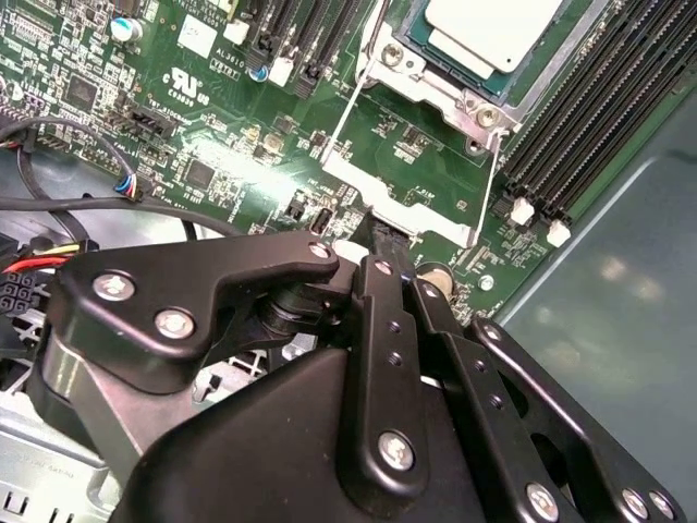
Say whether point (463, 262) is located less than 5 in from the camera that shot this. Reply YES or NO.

NO

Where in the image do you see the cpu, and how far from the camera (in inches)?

(490, 27), 6.3 in

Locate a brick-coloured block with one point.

Not in frame

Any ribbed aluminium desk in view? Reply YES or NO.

NO

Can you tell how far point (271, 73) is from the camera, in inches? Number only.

6.3

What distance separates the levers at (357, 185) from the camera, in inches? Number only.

7.8

